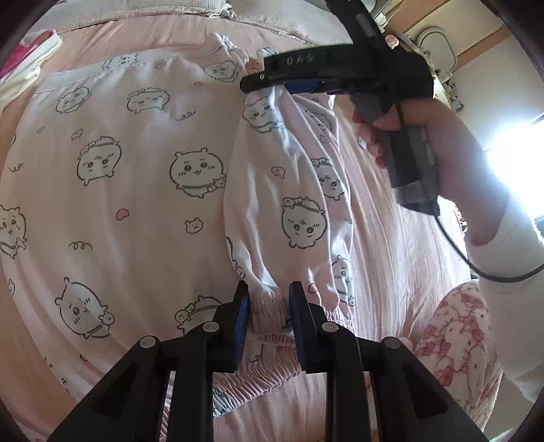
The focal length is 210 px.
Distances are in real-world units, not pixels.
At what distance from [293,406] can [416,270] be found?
10.71 inches

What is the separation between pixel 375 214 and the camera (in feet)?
0.796

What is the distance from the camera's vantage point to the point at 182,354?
2.41 inches

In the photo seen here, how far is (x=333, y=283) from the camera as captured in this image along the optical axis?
0.138 metres

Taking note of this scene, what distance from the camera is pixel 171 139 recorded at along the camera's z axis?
140 millimetres

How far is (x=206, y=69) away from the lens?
0.565ft

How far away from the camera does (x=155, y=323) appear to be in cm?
10.3

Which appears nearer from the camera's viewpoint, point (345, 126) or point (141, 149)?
point (141, 149)

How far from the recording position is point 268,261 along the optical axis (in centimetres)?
13.5

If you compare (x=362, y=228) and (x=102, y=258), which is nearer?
(x=102, y=258)

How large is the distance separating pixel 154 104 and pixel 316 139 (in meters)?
0.154

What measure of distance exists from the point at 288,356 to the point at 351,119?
1.129 ft

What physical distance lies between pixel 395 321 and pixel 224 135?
11.42 inches

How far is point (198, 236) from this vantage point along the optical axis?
0.433 feet

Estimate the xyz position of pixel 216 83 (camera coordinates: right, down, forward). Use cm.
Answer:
(-5.4, -15.4, 17.2)

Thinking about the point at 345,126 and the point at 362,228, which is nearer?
the point at 362,228

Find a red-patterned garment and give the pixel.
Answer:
[455,340]

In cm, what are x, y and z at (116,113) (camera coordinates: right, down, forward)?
(-13.0, -10.2, 12.2)
